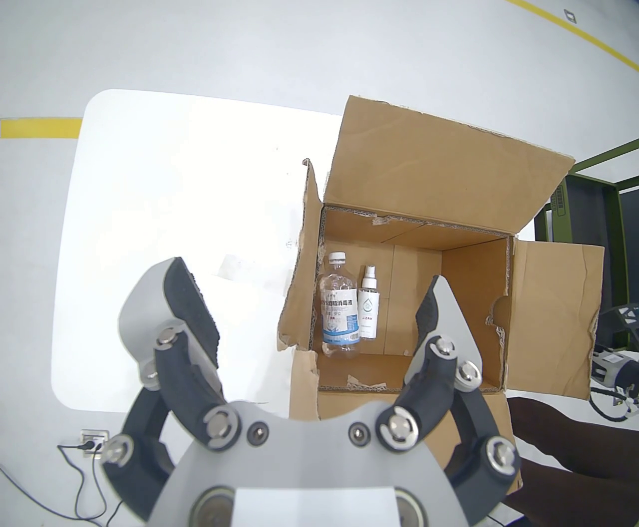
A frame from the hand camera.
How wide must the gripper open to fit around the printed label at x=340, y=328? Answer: 5.8 centimetres
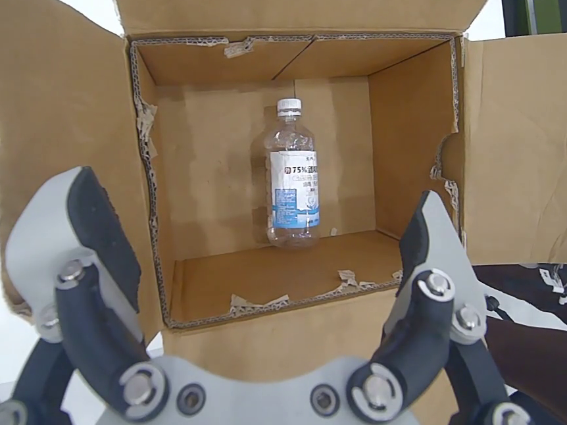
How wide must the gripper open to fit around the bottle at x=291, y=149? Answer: 5.9 centimetres
